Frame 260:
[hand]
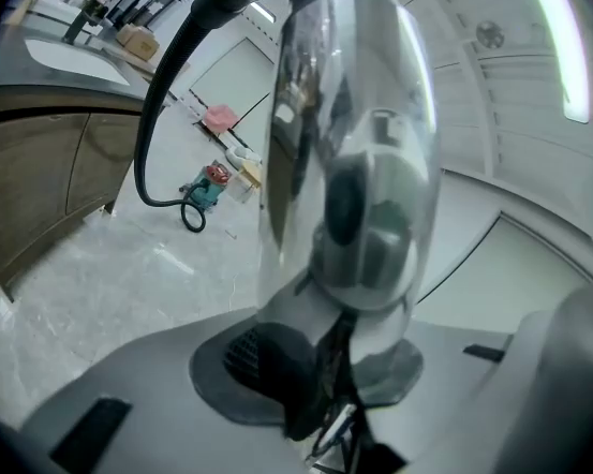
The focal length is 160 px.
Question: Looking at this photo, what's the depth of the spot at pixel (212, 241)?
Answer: around 1.41 meters

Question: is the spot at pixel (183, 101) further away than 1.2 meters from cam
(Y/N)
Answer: Y

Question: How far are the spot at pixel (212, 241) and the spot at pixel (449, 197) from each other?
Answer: around 2.77 meters

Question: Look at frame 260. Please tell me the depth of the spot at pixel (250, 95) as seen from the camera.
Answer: around 3.31 meters

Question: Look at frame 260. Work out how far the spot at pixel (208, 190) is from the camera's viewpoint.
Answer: around 1.48 meters

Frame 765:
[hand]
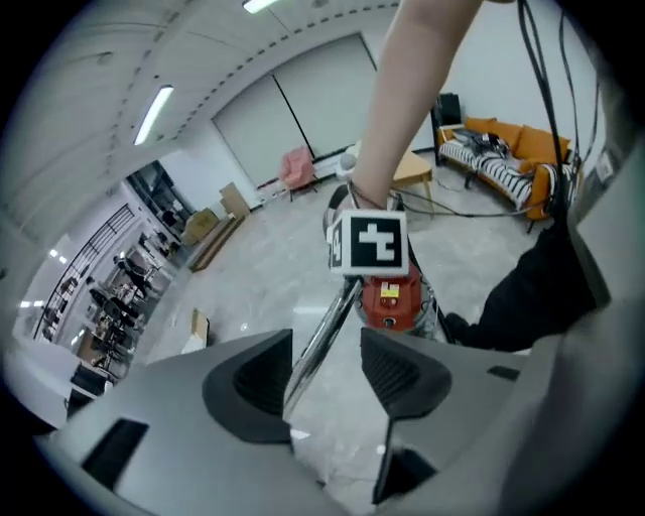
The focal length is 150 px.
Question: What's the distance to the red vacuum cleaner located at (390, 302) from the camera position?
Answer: around 0.46 meters

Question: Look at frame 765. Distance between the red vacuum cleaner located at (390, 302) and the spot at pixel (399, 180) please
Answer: around 0.96 meters

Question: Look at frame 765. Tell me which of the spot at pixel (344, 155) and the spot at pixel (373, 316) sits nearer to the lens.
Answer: the spot at pixel (373, 316)

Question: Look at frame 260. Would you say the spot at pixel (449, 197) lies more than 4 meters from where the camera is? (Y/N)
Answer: N

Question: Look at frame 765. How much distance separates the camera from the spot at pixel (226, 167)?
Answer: around 2.98 meters

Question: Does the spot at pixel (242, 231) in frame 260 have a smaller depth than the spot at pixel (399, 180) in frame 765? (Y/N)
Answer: N

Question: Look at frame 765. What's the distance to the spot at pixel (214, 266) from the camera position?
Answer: around 2.40 meters

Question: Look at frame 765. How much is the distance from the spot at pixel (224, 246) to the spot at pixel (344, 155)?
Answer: around 2.96 meters

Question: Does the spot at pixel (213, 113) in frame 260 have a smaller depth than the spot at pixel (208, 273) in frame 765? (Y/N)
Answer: N

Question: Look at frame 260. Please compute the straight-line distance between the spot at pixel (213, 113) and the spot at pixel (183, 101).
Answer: around 0.96 meters

